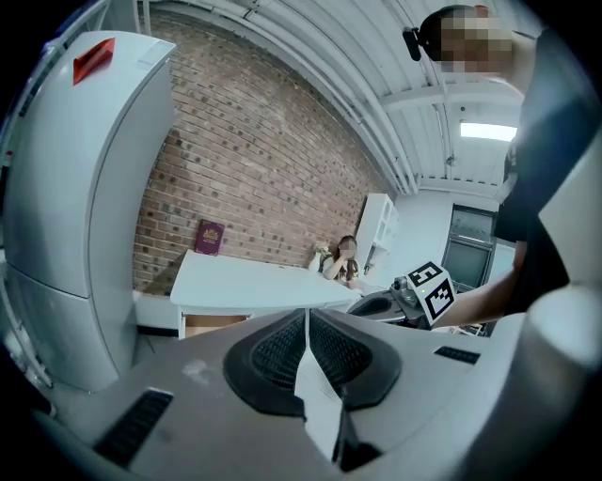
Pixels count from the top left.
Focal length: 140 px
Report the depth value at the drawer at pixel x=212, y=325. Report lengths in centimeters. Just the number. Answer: 54.3
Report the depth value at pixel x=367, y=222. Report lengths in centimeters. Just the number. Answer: 176.1
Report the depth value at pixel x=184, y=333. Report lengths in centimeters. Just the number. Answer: 38.7
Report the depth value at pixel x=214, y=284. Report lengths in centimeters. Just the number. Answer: 56.9
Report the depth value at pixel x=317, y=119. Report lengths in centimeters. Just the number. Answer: 115.1
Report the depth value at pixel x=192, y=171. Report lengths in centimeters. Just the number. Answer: 70.6
